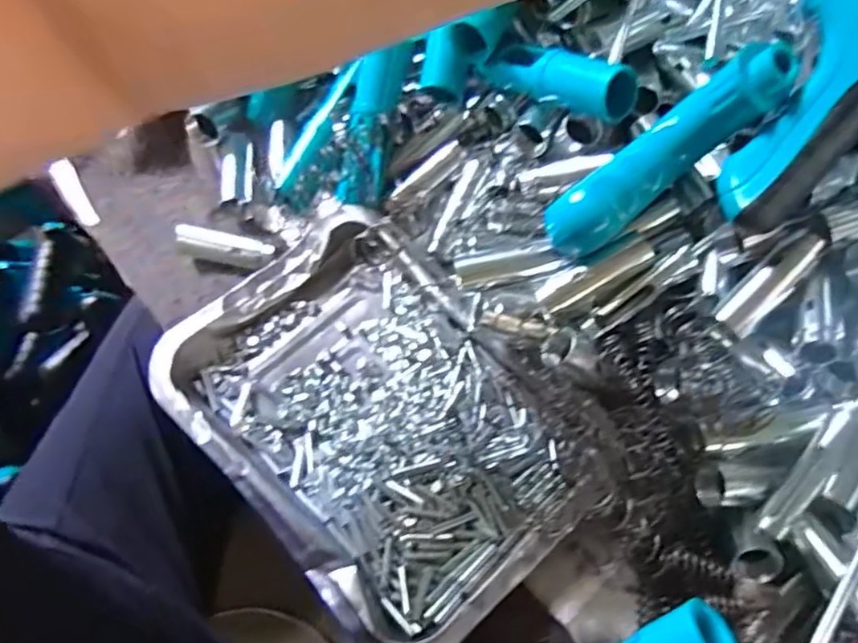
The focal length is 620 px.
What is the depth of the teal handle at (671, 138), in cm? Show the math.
Endpoints: (552, 246), (792, 54)
Physical span ≈ 16.6 cm
Span in the image = sqrt((792 - 552)^2 + (246 - 54)^2) = 307 px
Depth = focal length * physical span / span in the image = 620 * 16.6 / 307 = 33.5 cm
